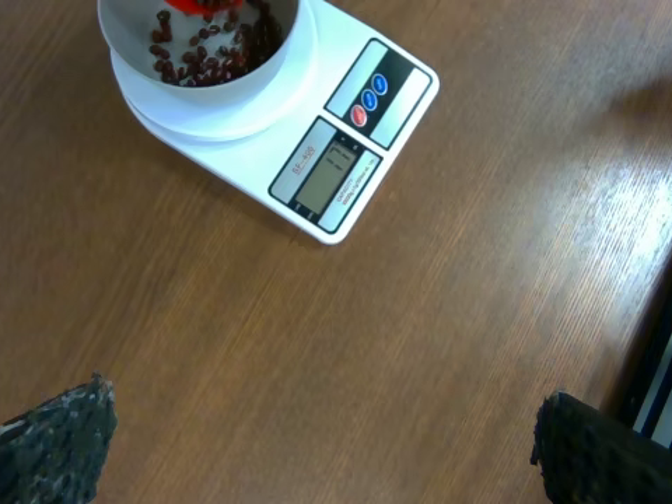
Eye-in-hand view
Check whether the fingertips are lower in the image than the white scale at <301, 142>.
Yep.
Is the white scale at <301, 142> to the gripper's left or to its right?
Left.
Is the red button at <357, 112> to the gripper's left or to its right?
Right.
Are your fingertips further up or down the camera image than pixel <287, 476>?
Up.
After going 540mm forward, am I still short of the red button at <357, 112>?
Nope.
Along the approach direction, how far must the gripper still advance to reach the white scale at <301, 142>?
252mm.
